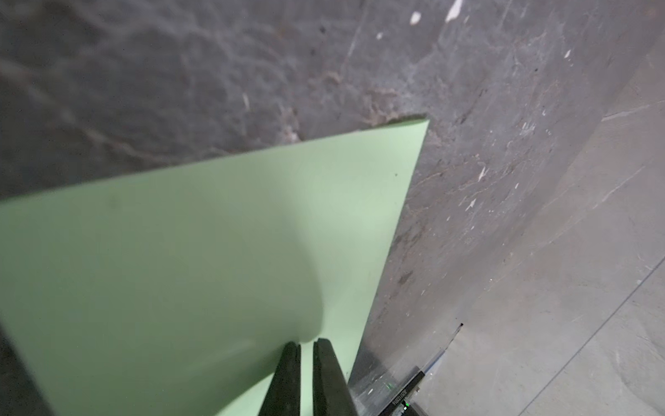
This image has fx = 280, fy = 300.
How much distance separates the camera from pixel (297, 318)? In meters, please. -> Pixel (297, 318) sits about 0.094 m away.
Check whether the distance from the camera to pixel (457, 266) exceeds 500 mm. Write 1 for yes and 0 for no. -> 0
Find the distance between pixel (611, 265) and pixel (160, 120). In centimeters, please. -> The distance is about 76.4 cm.
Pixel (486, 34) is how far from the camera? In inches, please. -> 3.5 in.
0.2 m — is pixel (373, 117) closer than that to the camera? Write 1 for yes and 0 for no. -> 1
